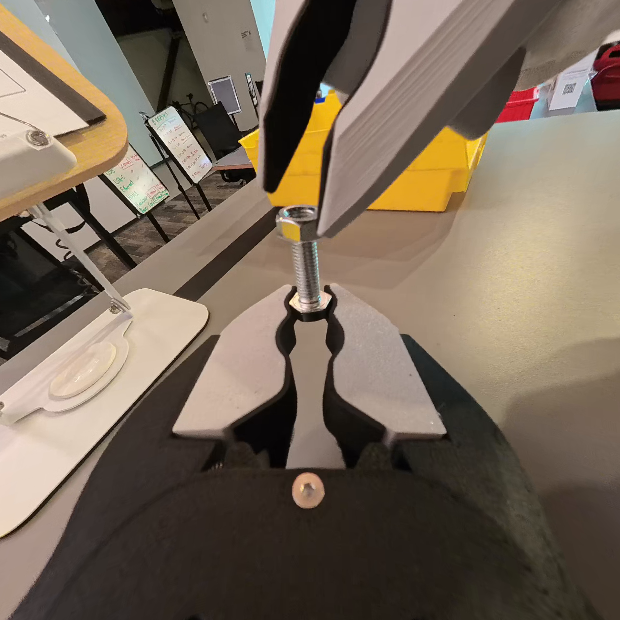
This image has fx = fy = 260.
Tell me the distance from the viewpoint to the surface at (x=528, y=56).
7.1 centimeters
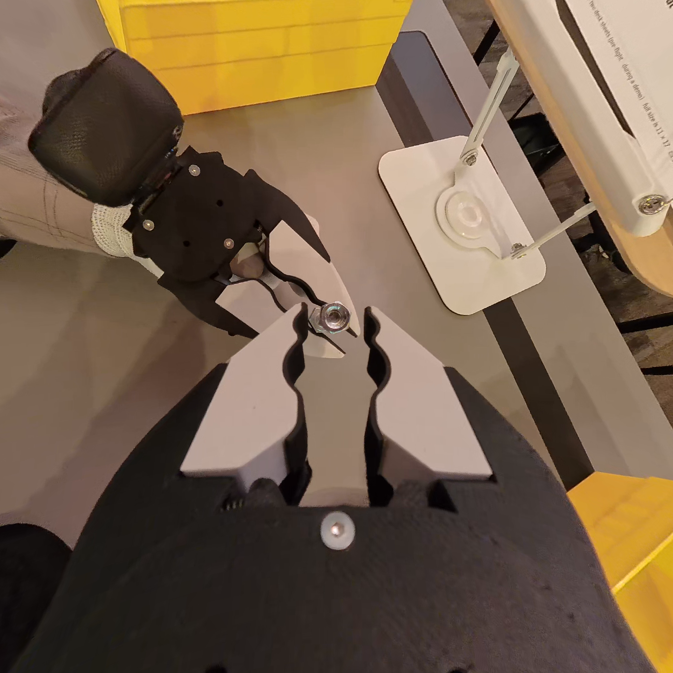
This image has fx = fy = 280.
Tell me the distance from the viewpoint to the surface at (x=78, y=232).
20.3 centimeters
